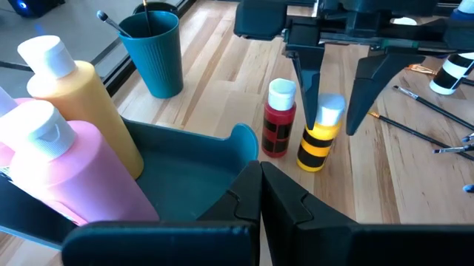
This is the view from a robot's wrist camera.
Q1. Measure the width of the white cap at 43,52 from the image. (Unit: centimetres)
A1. 2.6 cm.

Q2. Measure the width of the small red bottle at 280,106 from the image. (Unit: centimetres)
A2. 3.1 cm.

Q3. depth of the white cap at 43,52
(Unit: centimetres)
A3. 16.2 cm.

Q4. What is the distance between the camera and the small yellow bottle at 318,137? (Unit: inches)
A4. 9.4 in.

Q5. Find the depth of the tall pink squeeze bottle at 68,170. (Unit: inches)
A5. 5.2 in.

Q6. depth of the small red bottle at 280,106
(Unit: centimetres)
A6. 24.0 cm.

